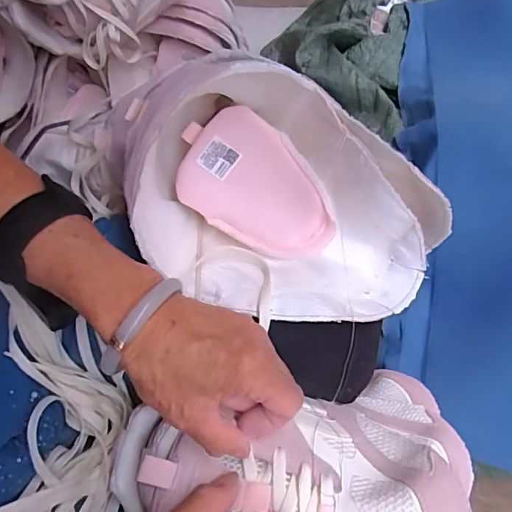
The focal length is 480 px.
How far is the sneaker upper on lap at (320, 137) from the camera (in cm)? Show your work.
Endpoints: (126, 198), (448, 200)
True size ≈ 22.2 cm
Apparent size = sqrt((448 - 126)^2 + (200 - 198)^2) = 322 px
Depth = focal length * true size / apparent size = 480 * 22.2 / 322 = 33.1 cm
